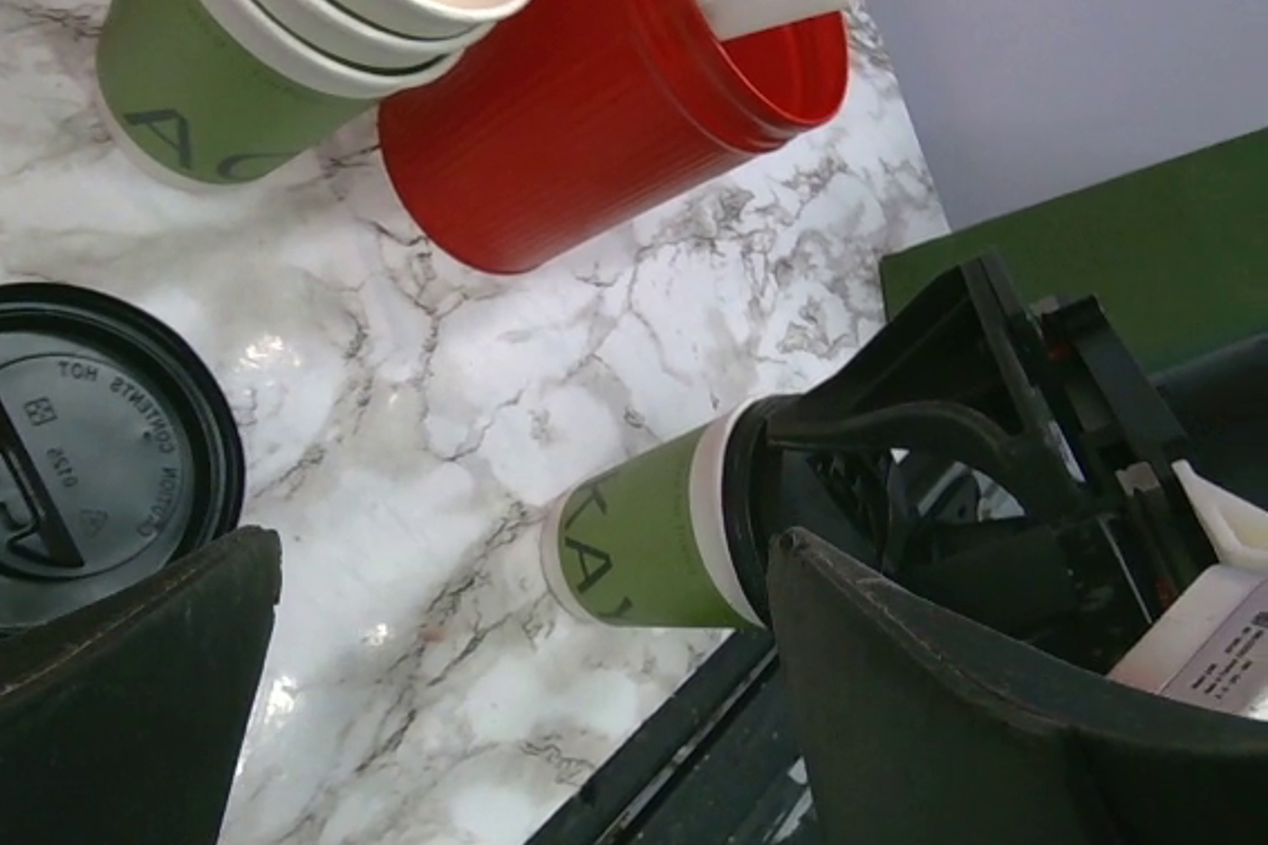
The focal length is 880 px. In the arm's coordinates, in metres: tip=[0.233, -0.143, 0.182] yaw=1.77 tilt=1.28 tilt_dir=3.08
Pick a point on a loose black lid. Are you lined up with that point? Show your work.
Loose black lid: at (34, 462)
Spot straight below the gripper: (172, 621)
Gap right in the image ≈ -0.052 m
Gap up in the image ≈ 0.033 m
Image right, in the arm's axes = (cos(yaw), sin(yaw)) = (cos(1.77), sin(1.77)) = (-0.198, 0.980)
Image up, in the arm's axes = (-sin(yaw), cos(yaw)) = (-0.980, -0.198)
Move = gap right * image right + gap up * image up = -0.052 * (-0.198, 0.980) + 0.033 * (-0.980, -0.198) = (-0.022, -0.057) m
New position = tip + move = (0.233, -0.143) + (-0.022, -0.057) = (0.211, -0.200) m
Length of the move = sqrt((-0.022)^2 + (-0.057)^2) = 0.061 m
Lined up (within 0.02 m)? 0.061 >= 0.02, so no
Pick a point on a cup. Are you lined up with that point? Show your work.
Cup: at (655, 539)
Spot straight below the gripper: (172, 621)
Gap right in the image ≈ 0.143 m
Gap up in the image ≈ 0.034 m
Image right, in the arm's axes = (cos(yaw), sin(yaw)) = (cos(1.77), sin(1.77)) = (-0.198, 0.980)
Image up, in the arm's axes = (-sin(yaw), cos(yaw)) = (-0.980, -0.198)
Move = gap right * image right + gap up * image up = 0.143 * (-0.198, 0.980) + 0.034 * (-0.980, -0.198) = (-0.062, 0.133) m
New position = tip + move = (0.233, -0.143) + (-0.062, 0.133) = (0.171, -0.010) m
Length of the move = sqrt((-0.062)^2 + 0.133^2) = 0.147 m
Lined up (within 0.02 m)? 0.147 >= 0.02, so no
